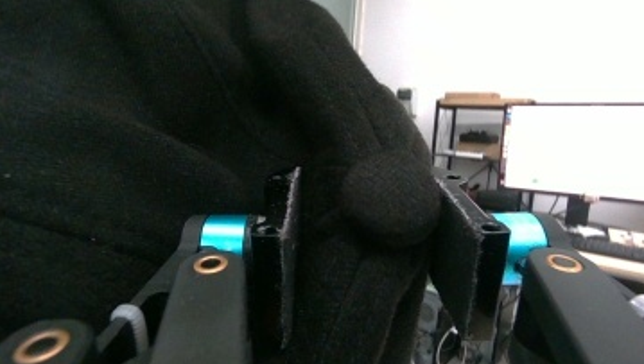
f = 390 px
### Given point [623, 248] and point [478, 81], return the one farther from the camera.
point [478, 81]

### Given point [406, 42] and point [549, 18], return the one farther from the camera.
point [406, 42]

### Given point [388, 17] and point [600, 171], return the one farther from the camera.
point [388, 17]

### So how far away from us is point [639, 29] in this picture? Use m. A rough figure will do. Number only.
2.4

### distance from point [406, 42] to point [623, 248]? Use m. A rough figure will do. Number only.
2.5

